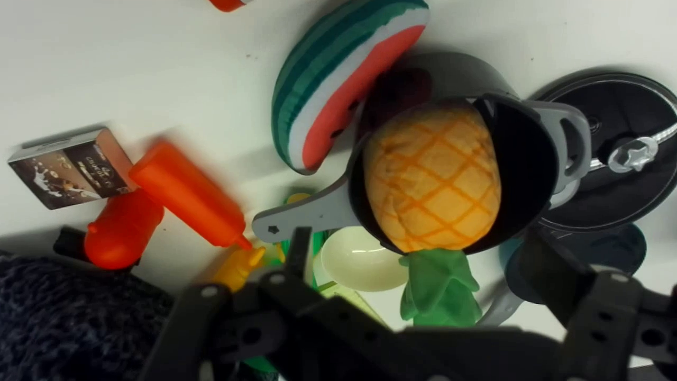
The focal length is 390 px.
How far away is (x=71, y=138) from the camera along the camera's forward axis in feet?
0.94

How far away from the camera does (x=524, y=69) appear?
0.860ft

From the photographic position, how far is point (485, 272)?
38.5cm

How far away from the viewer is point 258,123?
28.6 centimetres

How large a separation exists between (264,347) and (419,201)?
0.420 feet

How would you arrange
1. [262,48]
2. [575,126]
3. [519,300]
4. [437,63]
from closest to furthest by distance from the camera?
[575,126] < [437,63] < [262,48] < [519,300]

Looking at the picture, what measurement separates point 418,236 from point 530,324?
304 millimetres

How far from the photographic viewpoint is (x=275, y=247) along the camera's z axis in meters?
0.35

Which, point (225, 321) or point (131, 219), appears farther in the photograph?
point (131, 219)

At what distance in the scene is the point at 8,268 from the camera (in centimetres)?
32.8

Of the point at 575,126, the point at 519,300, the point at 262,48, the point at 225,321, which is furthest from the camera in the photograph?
the point at 519,300

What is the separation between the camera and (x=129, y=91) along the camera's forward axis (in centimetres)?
27.1

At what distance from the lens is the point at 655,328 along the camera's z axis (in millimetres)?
112

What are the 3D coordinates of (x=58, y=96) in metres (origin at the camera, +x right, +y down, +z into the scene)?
(-0.197, -0.067, 0.272)

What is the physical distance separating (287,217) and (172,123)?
0.12 meters

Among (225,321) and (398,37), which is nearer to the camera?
(225,321)

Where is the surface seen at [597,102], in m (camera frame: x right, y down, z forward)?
(0.172, -0.060, 0.260)

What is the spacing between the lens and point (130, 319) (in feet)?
1.05

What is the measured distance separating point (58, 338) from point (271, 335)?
0.752 ft

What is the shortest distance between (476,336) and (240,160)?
248 millimetres

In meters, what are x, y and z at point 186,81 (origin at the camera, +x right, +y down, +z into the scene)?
(-0.105, -0.076, 0.266)

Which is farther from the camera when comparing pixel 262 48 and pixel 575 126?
pixel 262 48

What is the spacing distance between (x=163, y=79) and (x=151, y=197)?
4.06 inches
